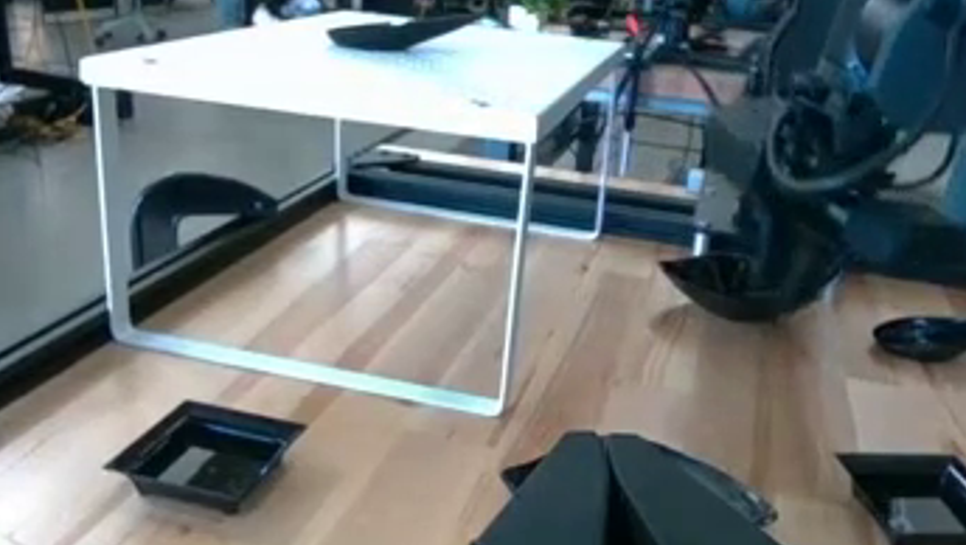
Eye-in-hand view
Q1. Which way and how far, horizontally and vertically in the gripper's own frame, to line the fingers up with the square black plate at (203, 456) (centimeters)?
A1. 15.8 cm to the left, 13.9 cm down

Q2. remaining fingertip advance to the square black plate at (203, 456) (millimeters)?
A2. approx. 265 mm

